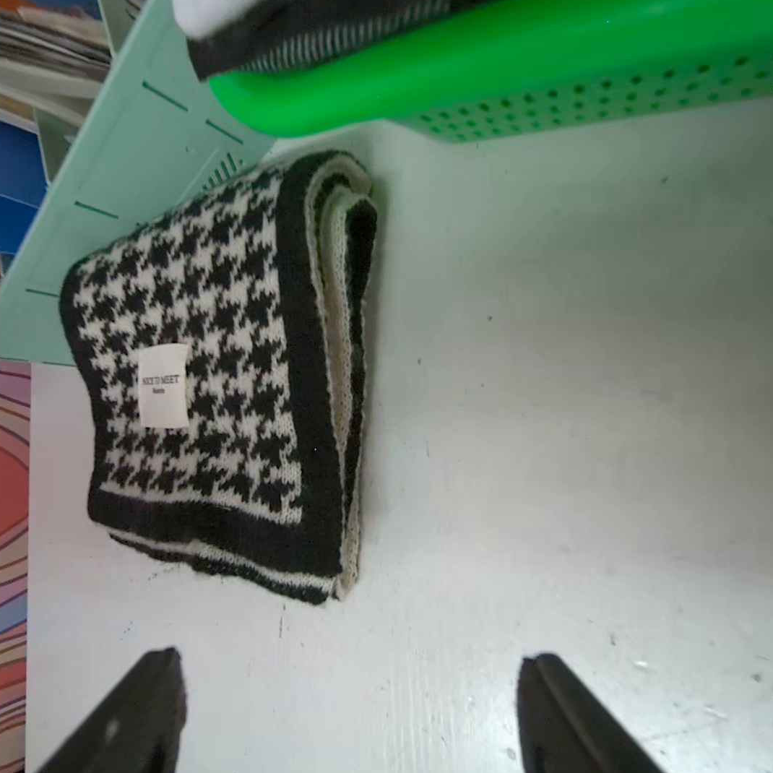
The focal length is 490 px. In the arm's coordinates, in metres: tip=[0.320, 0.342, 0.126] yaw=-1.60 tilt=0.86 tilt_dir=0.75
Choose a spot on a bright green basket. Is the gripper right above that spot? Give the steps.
Bright green basket: pixel (607, 46)
Where the gripper would land: (555, 577)
Gap right in the picture ~ 0.045 m
Gap up in the picture ~ 0.112 m
Picture right, in the arm's axes = (cos(yaw), sin(yaw)) = (cos(-1.60), sin(-1.60)) = (-0.029, -1.000)
Picture up, in the arm's axes = (-sin(yaw), cos(yaw)) = (1.000, -0.029)
Move = gap right * picture right + gap up * picture up = 0.045 * (-0.029, -1.000) + 0.112 * (1.000, -0.029) = (0.111, -0.048) m
Target = tip + move = (0.320, 0.342) + (0.111, -0.048) = (0.431, 0.294) m
Length of the move = sqrt(0.111**2 + (-0.048)**2) = 0.121 m
Lined up (within 0.02 m)? 0.121 >= 0.02, so no
